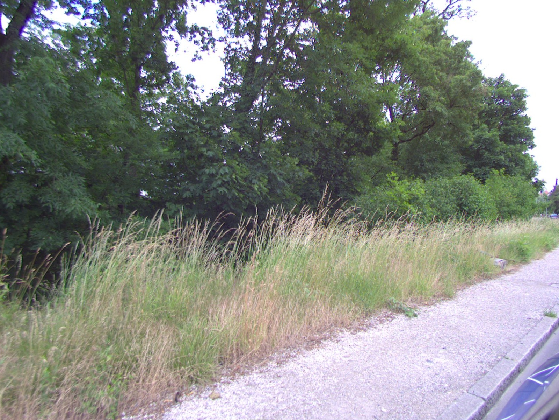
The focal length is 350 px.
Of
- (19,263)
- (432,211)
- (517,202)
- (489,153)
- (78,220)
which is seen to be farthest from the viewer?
(489,153)

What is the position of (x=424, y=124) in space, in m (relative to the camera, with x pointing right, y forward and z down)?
(8.69, 21.33, -4.95)

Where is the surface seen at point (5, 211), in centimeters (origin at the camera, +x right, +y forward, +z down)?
(-542, 657, 3)

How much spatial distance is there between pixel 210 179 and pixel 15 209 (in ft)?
12.9

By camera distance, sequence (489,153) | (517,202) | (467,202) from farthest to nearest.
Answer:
(489,153), (517,202), (467,202)

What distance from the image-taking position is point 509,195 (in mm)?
17306

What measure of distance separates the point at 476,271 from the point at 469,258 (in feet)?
0.95

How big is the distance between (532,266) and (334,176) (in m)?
6.13

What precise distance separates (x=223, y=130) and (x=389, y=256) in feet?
17.9

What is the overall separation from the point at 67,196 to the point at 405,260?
612cm

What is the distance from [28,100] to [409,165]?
17799mm

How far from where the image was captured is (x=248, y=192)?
337 inches

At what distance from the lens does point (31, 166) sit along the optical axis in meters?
6.14

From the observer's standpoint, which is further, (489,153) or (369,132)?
(489,153)

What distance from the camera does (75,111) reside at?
6.54 metres

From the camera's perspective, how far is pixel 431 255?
6252mm

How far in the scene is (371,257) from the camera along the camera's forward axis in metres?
6.13

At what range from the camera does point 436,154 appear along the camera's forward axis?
18282mm

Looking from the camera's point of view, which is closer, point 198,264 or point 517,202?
point 198,264

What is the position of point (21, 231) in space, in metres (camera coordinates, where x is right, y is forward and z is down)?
(-4.95, 6.39, 0.39)

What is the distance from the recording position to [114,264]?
8.43 m

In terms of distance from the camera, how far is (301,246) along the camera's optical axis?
585 centimetres

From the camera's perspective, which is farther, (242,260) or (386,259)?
(242,260)
